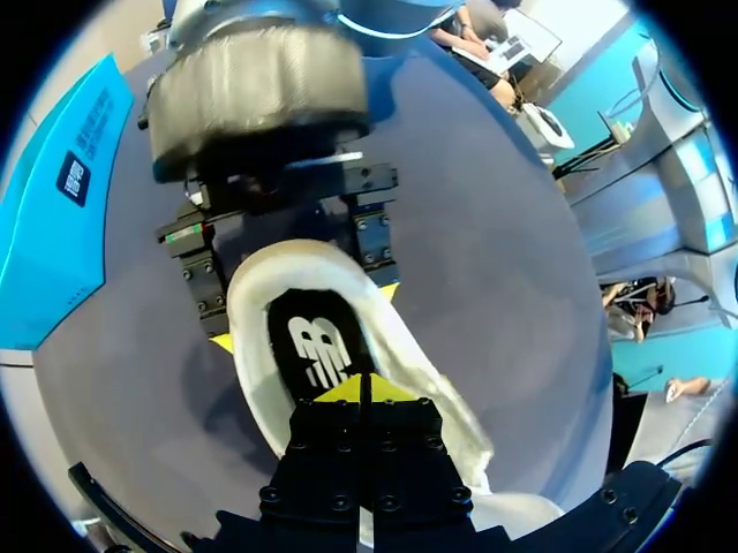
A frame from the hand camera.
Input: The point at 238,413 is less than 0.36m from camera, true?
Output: yes
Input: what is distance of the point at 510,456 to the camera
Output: around 0.19m
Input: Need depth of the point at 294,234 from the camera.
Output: around 0.19m
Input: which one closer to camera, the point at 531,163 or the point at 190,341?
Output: the point at 190,341
